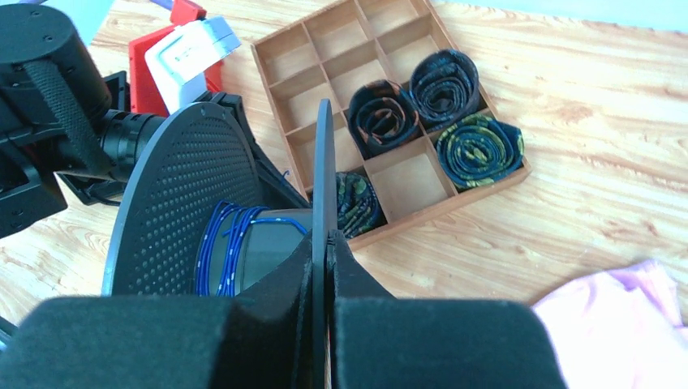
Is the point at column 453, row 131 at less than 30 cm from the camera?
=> no
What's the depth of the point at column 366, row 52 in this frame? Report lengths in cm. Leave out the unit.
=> 50
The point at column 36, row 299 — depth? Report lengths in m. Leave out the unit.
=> 0.55
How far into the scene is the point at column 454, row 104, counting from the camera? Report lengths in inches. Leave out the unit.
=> 17
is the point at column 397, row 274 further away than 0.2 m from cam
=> yes
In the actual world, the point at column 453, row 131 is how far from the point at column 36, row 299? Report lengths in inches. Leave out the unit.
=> 27
